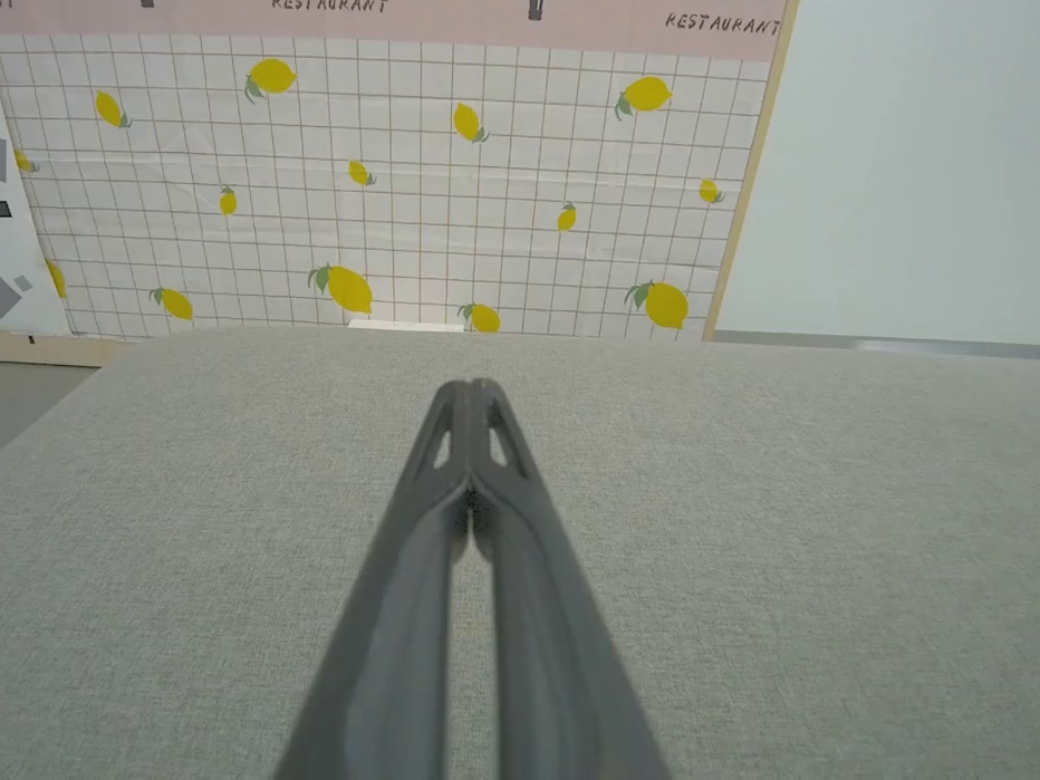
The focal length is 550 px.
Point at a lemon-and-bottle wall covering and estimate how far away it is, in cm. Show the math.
Pixel: (408, 147)
Edges: (18, 158), (748, 158)
Apparent size = 748 - 18 = 730 px
True size ≈ 124.1 cm
Depth = focal length × true size / apparent size = 550 × 124.1 / 730 = 93.5 cm
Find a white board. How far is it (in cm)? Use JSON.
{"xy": [954, 220], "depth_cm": 108.7}
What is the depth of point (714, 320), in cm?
101.2
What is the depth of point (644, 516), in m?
0.288
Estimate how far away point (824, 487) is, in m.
0.311
